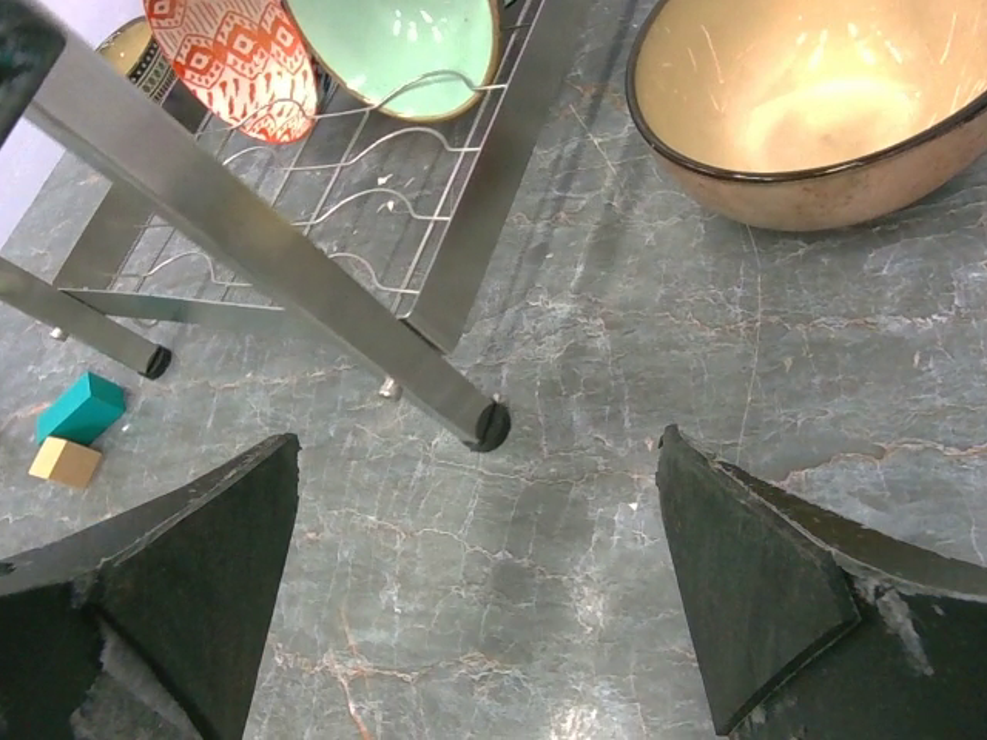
### With the picture turned half a revolution, where would the teal block near 76,420 lie relative to the gripper, left or right?
right

### Once the photo is flipped left to right, which side of the frame holds the teal block near 76,420, left or right?
right

